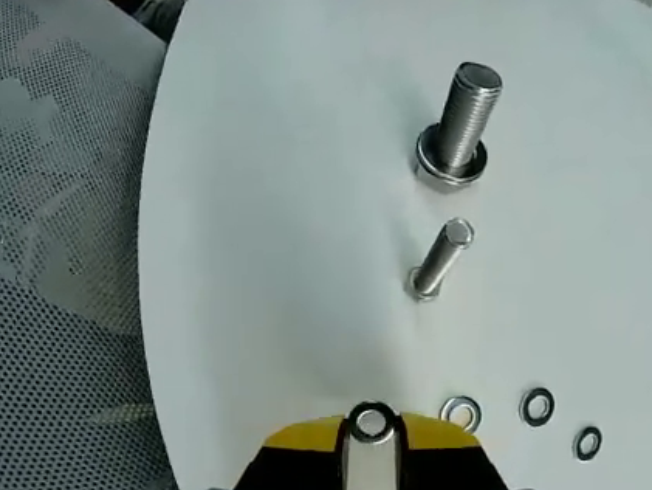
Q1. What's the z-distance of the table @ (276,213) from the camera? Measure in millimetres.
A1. 169 millimetres

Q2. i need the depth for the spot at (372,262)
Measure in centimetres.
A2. 15.4 centimetres

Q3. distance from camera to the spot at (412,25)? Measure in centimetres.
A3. 22.6 centimetres

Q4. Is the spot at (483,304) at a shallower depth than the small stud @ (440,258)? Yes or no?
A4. no

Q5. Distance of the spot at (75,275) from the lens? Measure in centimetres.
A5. 16.8 centimetres

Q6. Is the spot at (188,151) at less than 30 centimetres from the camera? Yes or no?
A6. yes

